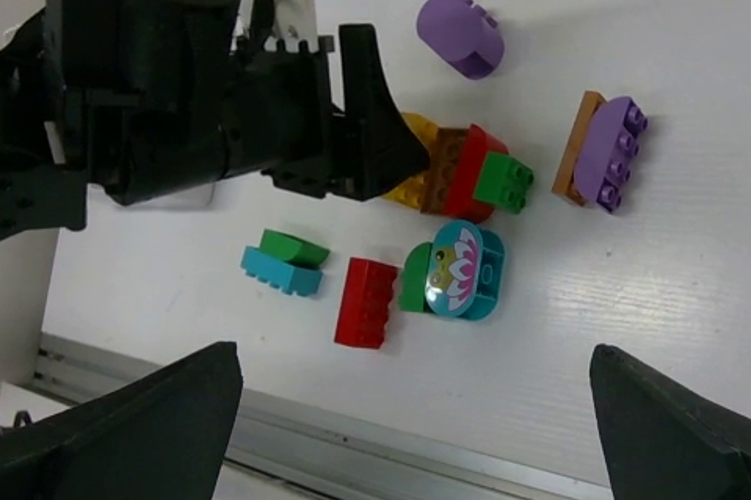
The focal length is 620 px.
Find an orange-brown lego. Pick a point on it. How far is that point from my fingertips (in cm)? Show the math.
Where the fingertips would meet: pixel (412, 358), depth ≈ 14.9 cm
Orange-brown lego: pixel (591, 102), depth ≈ 35.5 cm
Ahead = object depth - fingertip depth = 35.5 - 14.9 = 20.6 cm
Right of the fingertips ≈ 9.5 cm
Down from the fingertips ≈ -12.1 cm
Distance = √(ahead² + right² + down²) = √(20.6² + 9.5² + (-12.1)²) = 25.7 cm
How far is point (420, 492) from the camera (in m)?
0.436
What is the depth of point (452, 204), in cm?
40.0
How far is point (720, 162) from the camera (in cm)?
34.1
